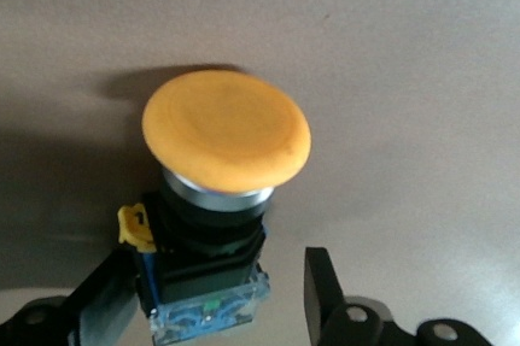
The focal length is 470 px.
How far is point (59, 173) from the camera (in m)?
0.122
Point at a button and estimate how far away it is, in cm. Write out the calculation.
Position in the image: (227, 130)
Edges: (146, 106), (307, 156)
Apparent size = √((307 − 146)² + (156 − 106)²) = 169 px
True size ≈ 3.7 cm
Distance = focal length × true size ÷ apparent size = 470 × 3.7 ÷ 169 = 10.3 cm
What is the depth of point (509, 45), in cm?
16.2
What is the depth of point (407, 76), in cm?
15.2
